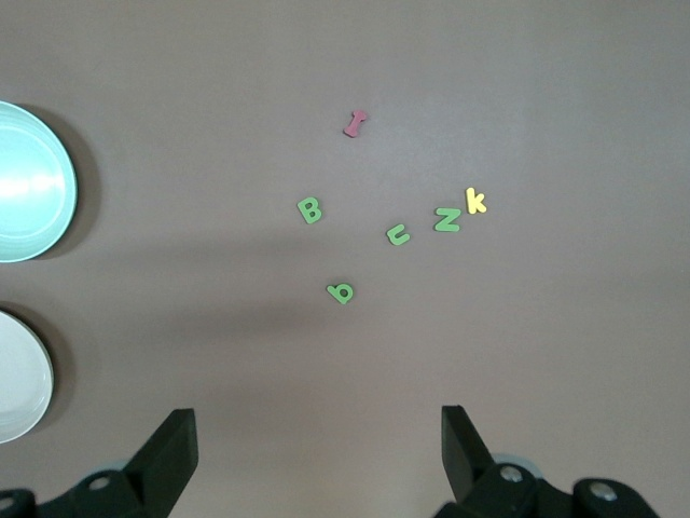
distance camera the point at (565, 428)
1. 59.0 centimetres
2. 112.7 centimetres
1
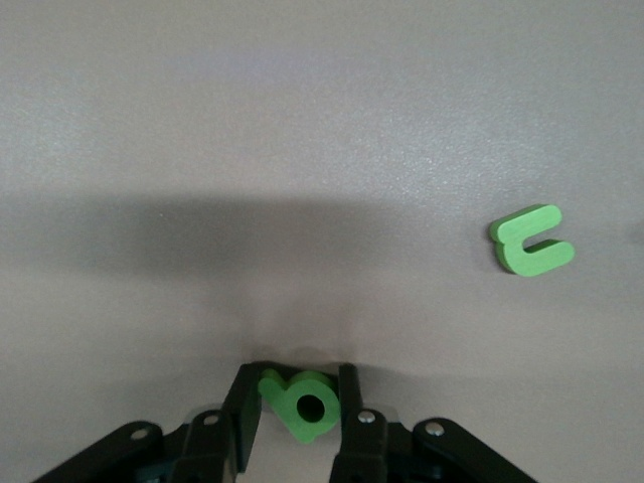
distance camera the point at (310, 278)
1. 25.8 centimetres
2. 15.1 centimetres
2
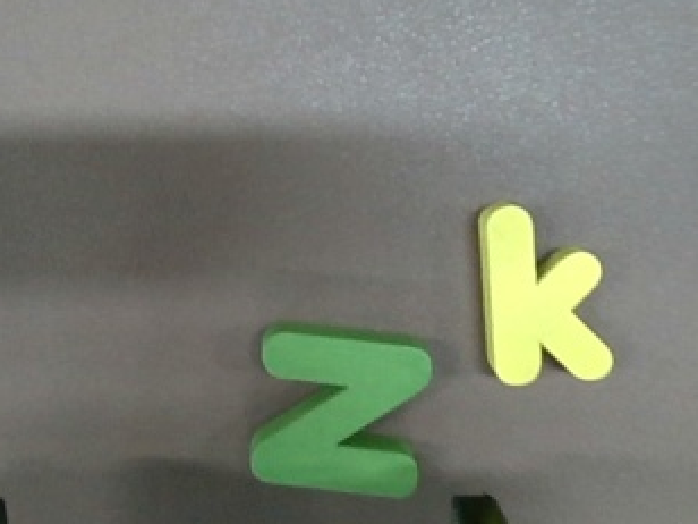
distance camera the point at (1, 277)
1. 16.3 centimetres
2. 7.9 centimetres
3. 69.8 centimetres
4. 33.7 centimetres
1
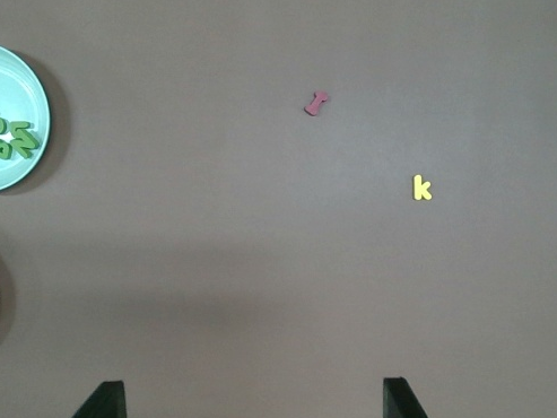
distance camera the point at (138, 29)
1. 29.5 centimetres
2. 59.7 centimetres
2
